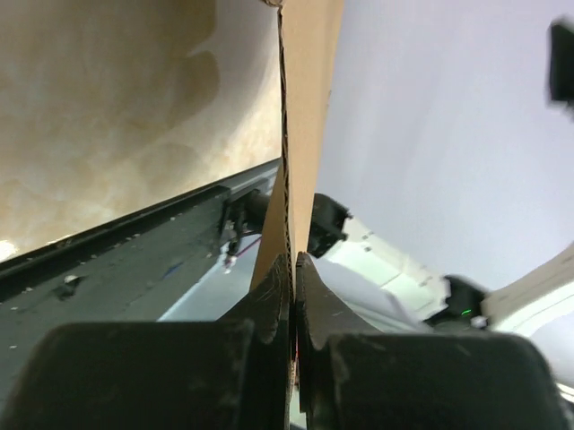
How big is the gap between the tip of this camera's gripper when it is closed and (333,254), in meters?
0.36

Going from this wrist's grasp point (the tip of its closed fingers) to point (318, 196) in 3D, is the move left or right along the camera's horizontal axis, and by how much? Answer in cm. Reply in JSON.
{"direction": "right", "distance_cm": 3.9}

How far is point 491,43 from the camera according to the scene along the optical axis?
0.68 metres

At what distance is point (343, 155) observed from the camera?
80.2cm

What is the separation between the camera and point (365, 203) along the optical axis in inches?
32.36

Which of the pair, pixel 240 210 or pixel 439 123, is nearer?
pixel 240 210

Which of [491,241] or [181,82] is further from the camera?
[491,241]

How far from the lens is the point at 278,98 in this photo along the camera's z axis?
20.61 inches

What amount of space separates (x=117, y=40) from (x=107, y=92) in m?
0.03

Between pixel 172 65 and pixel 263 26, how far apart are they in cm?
16.7

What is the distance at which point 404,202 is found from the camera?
799mm

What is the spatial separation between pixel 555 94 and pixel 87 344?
485 mm

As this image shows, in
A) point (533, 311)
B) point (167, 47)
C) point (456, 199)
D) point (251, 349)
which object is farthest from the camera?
point (456, 199)

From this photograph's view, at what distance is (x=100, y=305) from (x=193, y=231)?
137 millimetres

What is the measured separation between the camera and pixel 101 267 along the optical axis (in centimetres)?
23.6

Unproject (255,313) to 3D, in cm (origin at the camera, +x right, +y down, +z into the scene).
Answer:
(-0.9, 2.3, 8.3)

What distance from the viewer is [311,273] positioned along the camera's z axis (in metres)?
0.11

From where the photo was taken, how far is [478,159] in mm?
740

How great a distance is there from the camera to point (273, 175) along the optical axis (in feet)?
2.18

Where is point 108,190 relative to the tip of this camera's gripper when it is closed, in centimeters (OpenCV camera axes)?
(-11.6, -3.5, 6.9)

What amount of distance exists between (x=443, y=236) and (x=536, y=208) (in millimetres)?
193

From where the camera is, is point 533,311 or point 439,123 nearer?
point 533,311

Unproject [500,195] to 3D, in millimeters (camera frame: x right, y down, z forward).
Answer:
(449, -43, 745)

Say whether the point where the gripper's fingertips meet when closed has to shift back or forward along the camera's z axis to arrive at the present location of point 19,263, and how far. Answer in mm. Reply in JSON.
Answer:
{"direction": "forward", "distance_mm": 25}

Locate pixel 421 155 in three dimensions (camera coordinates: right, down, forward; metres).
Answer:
(0.283, -0.132, 0.763)

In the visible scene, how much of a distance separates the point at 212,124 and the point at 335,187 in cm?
52.5

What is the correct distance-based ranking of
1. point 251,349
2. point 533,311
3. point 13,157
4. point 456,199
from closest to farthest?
point 251,349, point 13,157, point 533,311, point 456,199
